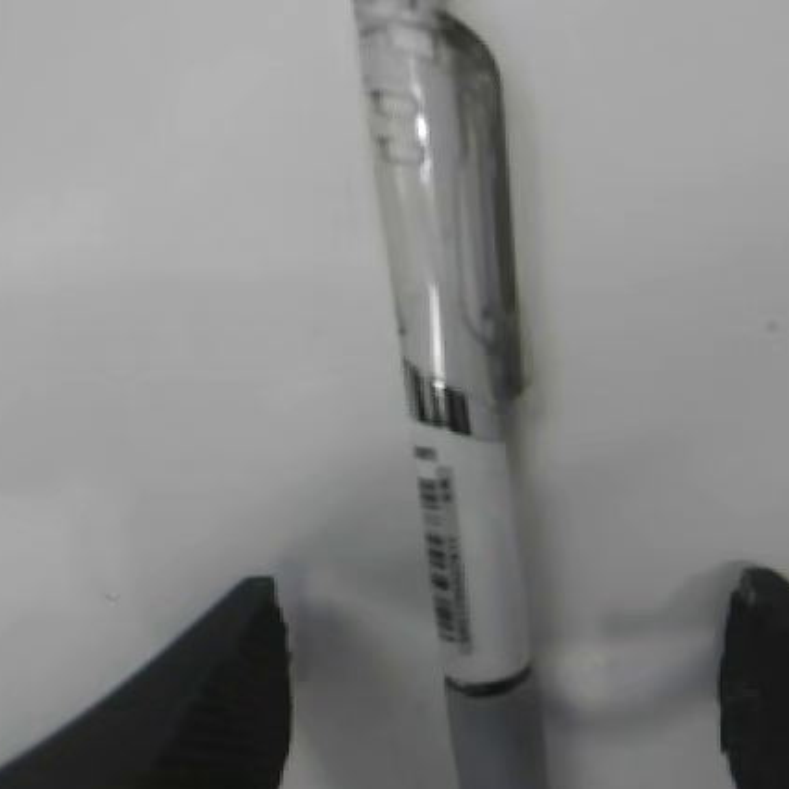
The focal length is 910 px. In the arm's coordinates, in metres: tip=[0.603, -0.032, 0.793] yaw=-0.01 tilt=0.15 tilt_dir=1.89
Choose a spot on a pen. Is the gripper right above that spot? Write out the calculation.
Pen: at (460, 465)
Spot straight below the gripper: (500, 600)
Error right in the picture ≈ -0.005 m
Error up in the picture ≈ 0.021 m
Picture right, in the arm's axes = (cos(yaw), sin(yaw)) = (cos(-0.01), sin(-0.01)) = (1.000, -0.010)
Picture up, in the arm's axes = (-sin(yaw), cos(yaw)) = (0.010, 1.000)
Move = error right × picture right + error up × picture up = -0.005 × (1.000, -0.010) + 0.021 × (0.010, 1.000) = (-0.005, 0.021) m
Target = tip + move = (0.603, -0.032) + (-0.005, 0.021) = (0.598, -0.011) m
Distance to move = √((-0.005)² + 0.021²) = 0.022 m
Lined up (within 0.02 m)? 0.022 ≥ 0.02, so no
